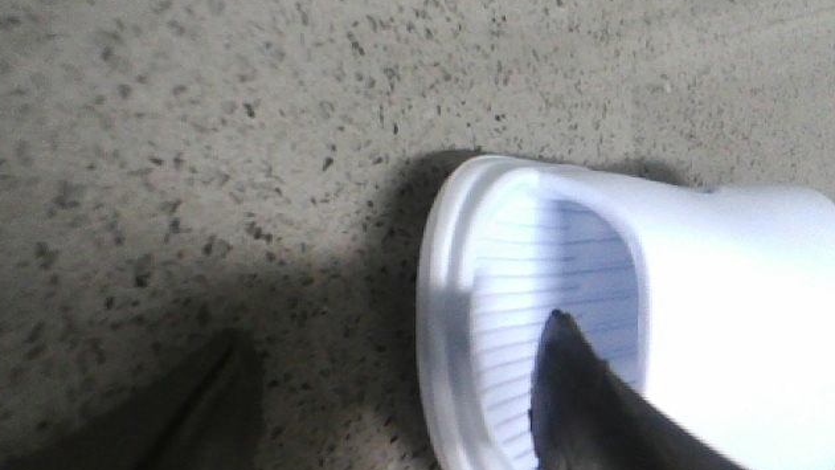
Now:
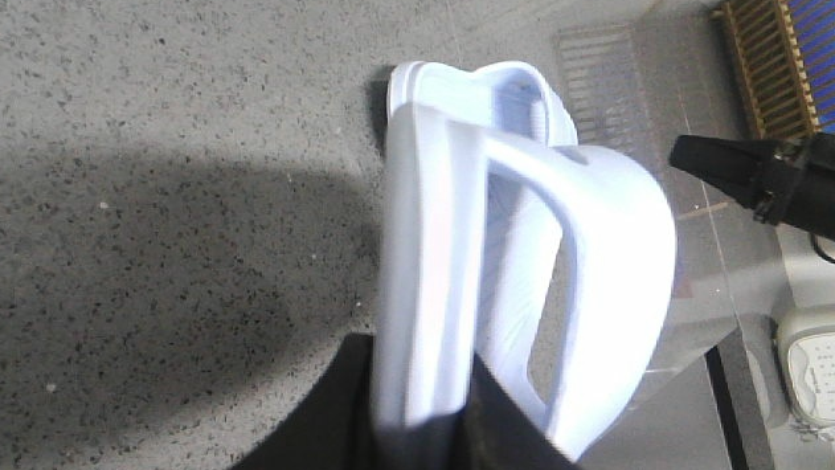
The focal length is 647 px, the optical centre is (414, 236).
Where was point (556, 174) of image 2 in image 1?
moved
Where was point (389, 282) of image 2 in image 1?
moved
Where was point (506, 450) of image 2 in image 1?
on the gripper
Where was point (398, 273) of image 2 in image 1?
moved
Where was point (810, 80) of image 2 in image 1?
out of view
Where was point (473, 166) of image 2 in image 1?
moved
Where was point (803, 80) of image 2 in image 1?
out of view
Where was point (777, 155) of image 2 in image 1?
out of view
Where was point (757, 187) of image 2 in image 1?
out of view
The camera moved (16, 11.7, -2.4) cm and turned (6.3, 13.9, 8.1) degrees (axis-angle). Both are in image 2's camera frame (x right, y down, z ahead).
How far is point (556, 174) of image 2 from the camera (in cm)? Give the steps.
In image 1: it moved, so can't triangulate
Depth by eye ≈ 14.6 cm
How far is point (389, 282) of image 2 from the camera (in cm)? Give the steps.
In image 1: it moved, so can't triangulate
Depth by eye ≈ 10.1 cm
